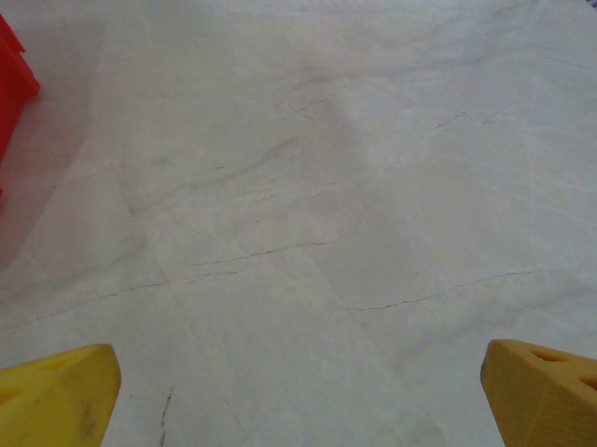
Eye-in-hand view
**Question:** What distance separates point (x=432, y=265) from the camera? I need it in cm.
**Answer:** ~15.8 centimetres

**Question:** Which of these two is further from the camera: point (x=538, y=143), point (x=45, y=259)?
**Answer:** Point (x=538, y=143)

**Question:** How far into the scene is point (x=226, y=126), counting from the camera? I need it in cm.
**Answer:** ~21.3 centimetres

